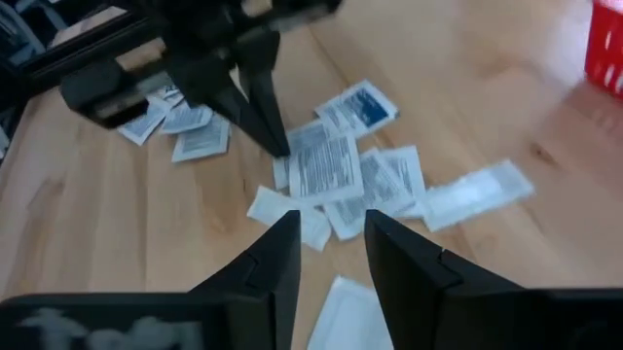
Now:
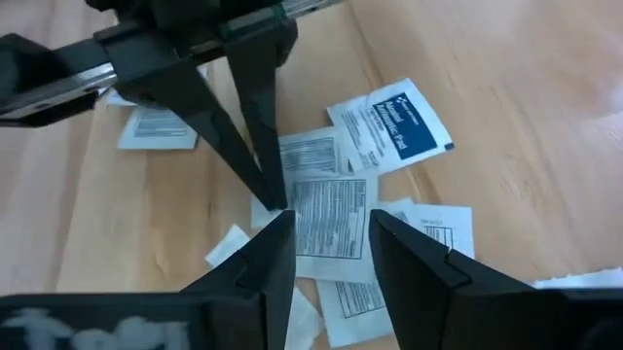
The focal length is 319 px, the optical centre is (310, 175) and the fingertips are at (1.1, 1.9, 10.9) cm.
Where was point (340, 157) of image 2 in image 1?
[328, 134]
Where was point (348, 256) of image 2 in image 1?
[345, 184]
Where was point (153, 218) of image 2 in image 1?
[206, 201]
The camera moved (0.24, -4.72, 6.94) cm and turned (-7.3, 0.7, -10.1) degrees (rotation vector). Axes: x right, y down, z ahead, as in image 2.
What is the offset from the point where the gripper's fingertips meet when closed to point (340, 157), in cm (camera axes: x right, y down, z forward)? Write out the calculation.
Same point in image 1: (328, 134)
Lens distortion: small
With the camera's turn undone = (328, 134) rotated by (7.3, -0.7, 10.1) degrees = (335, 96)
Parallax in y = 96 − 157 = -61 px
Pixels from centre = 96 − 175 = -79 px
Depth = (focal length × move down − pixels from centre × move ahead) / parallax = (319 × (-4.72) − (-79) × 6.94) / (-61) = (-1505.68 − (-548.26)) / (-61) = -957.42 / (-61) = 15.7 cm
Right of the camera = (x − centre x) × depth / focal length = (340 − 310) × 15.7 / 319 = 1.5 cm
Down from the camera = (y − centre y) × depth / focal length = (157 − 175) × 15.7 / 319 = -0.9 cm
From the fingertips = (right, down, depth) − fingertips = (1.5, -0.9, 15.7) − (1.1, 1.9, 10.9) = (0.4, -2.8, 4.8) cm
Would the fingertips close on that exact spot? no
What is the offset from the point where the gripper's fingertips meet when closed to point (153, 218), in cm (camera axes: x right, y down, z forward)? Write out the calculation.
Same point in image 1: (206, 201)
Lens distortion: small
With the camera's turn undone = (206, 201) rotated by (7.3, -0.7, 10.1) degrees = (202, 141)
Parallax in y = 141 − 218 = -77 px
Pixels from centre = 141 − 175 = -34 px
Depth = (focal length × move down − pixels from centre × move ahead) / parallax = (319 × (-4.72) − (-34) × 6.94) / (-77) = (-1505.68 − (-235.96)) / (-77) = -1269.72 / (-77) = 16.5 cm
Right of the camera = (x − centre x) × depth / focal length = (153 − 310) × 16.5 / 319 = -8.1 cm
Down from the camera = (y − centre y) × depth / focal length = (218 − 175) × 16.5 / 319 = 2.2 cm
From the fingertips = (right, down, depth) − fingertips = (-8.1, 2.2, 16.5) − (1.1, 1.9, 10.9) = (-9.2, 0.3, 5.6) cm
Would the fingertips close on that exact spot? no
